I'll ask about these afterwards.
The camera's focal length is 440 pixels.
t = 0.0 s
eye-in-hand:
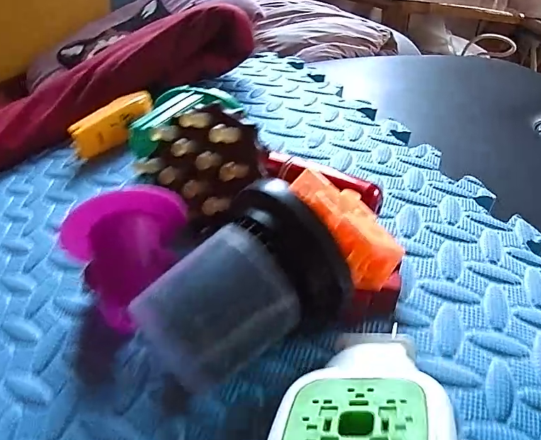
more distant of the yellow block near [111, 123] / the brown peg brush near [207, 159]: The yellow block.
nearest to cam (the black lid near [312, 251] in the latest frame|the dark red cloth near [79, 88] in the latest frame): The black lid.
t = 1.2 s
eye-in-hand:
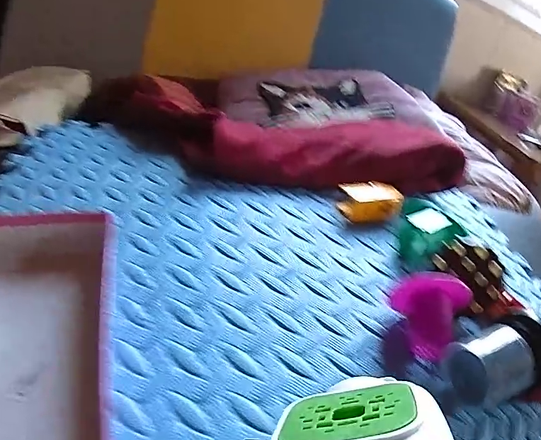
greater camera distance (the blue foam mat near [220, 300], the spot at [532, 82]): The spot at [532, 82].
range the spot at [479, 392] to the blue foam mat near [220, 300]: 169 mm.
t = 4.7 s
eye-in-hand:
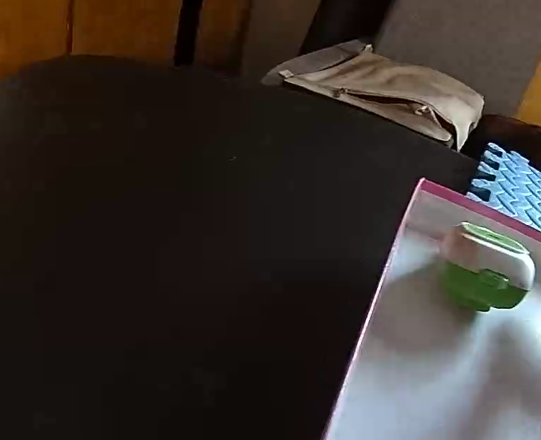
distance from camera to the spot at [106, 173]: 361 mm.
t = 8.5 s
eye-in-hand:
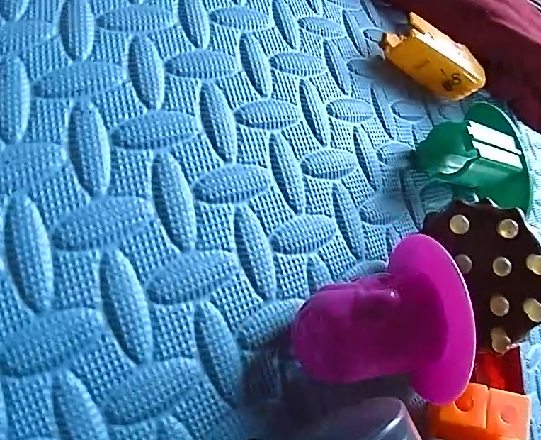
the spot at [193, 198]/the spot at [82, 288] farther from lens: The spot at [193, 198].
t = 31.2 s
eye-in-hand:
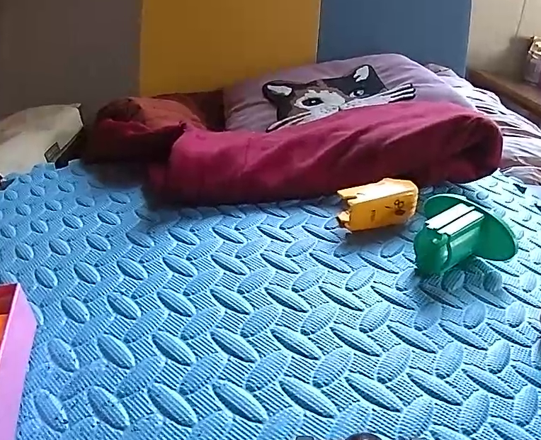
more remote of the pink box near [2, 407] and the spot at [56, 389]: The spot at [56, 389].
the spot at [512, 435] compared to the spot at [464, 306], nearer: The spot at [512, 435].
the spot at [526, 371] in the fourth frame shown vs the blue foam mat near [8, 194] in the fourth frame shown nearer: The blue foam mat near [8, 194] in the fourth frame shown.
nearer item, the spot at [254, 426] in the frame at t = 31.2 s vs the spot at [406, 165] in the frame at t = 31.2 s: The spot at [254, 426] in the frame at t = 31.2 s.
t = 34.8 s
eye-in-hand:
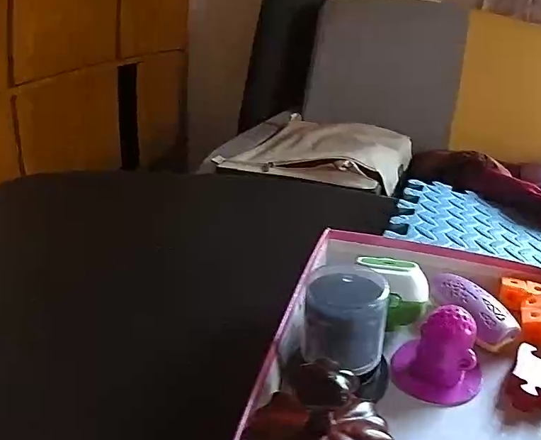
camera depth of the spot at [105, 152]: 1139 mm.
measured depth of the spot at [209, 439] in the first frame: 135 mm.
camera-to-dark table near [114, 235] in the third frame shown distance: 294 mm.
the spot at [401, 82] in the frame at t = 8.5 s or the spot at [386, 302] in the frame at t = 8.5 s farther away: The spot at [401, 82] in the frame at t = 8.5 s.
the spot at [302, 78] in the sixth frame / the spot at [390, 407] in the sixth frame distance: 1076 mm.
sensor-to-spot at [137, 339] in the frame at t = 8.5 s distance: 111 mm.
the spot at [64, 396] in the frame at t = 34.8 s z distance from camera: 257 mm.
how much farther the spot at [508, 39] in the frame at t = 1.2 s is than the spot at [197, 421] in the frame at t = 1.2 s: 1151 mm.
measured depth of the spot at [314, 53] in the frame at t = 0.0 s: 559 mm.
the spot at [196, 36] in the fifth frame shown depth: 868 mm.
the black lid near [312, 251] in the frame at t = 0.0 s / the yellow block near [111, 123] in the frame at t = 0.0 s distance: 217 mm.
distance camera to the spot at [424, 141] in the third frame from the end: 205 mm.
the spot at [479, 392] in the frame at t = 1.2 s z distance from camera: 215 mm.
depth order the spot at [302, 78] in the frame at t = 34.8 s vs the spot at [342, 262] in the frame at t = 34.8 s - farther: The spot at [302, 78] in the frame at t = 34.8 s.
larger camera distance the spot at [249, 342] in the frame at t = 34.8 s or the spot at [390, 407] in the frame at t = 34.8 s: The spot at [249, 342] in the frame at t = 34.8 s.
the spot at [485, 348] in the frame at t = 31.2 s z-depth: 210 mm.
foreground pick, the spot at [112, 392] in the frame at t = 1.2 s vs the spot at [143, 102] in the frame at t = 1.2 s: The spot at [112, 392] in the frame at t = 1.2 s.
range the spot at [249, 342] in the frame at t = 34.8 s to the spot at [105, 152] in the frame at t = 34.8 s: 991 mm.
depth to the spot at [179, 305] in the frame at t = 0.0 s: 130 mm.
